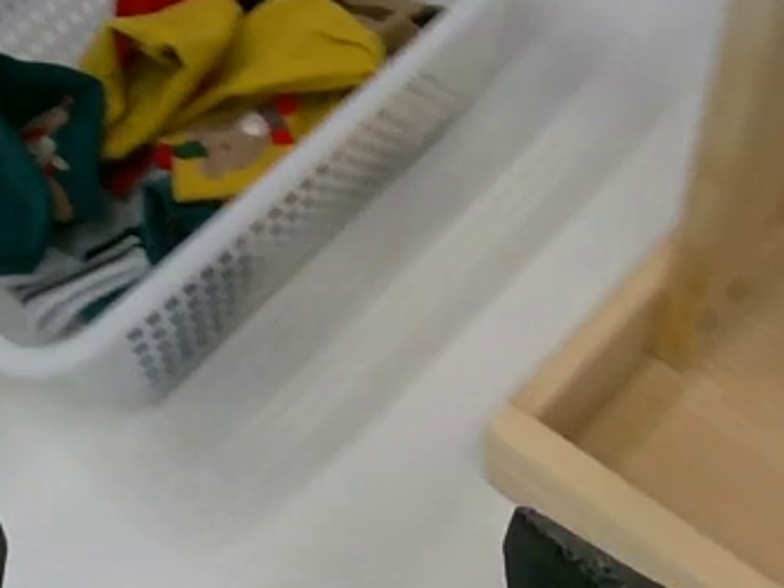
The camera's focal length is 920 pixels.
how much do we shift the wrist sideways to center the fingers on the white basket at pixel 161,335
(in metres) About 0.05 m left.
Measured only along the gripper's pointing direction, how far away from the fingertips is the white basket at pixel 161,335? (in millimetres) Estimated 206 mm.
